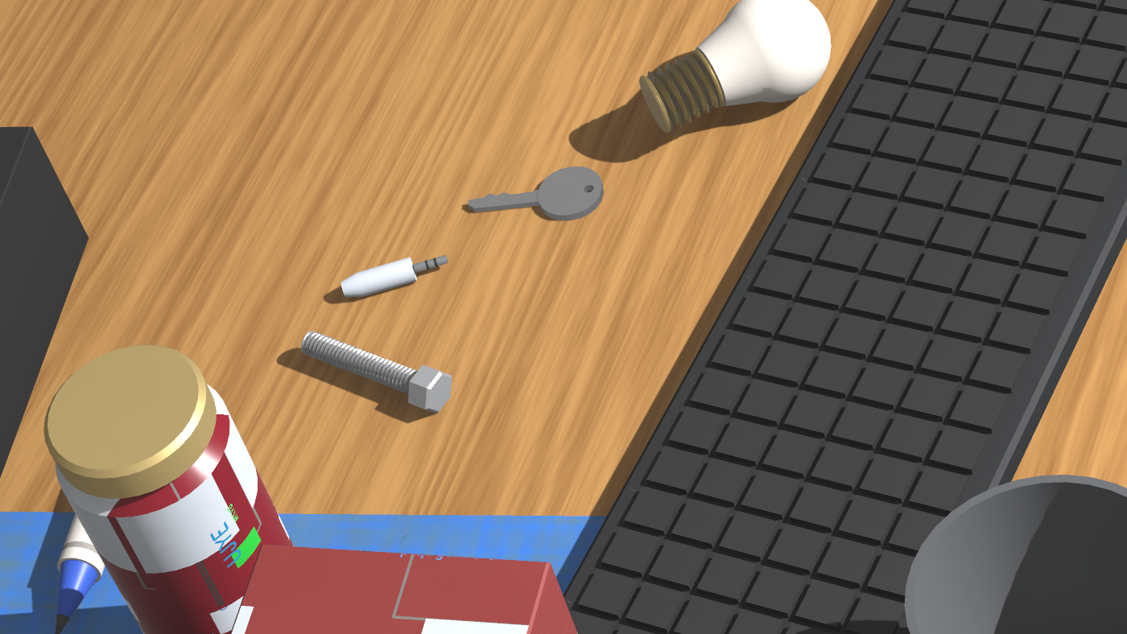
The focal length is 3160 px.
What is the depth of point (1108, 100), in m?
1.207
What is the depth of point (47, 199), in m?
1.270
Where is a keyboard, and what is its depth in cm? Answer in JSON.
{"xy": [882, 331], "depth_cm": 116.2}
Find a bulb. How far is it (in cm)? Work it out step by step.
Location: (743, 62)
Opposite edges: (640, 83), (829, 33)
Apparent size = sqrt((829 - 640)**2 + (83 - 33)**2) = 196 px
Actual size ~ 7.7 cm
Depth = focal length * actual size / apparent size = 3160 * 7.7 / 196 = 124.1 cm
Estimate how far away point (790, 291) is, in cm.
118.1
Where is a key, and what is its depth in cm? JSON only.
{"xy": [552, 195], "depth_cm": 126.1}
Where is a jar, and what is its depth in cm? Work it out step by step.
Location: (162, 487)
Opposite edges: (88, 537), (246, 449)
Apparent size = sqrt((246 - 88)**2 + (537 - 449)**2) = 181 px
Actual size ~ 6.0 cm
Depth = focal length * actual size / apparent size = 3160 * 6.0 / 181 = 104.8 cm
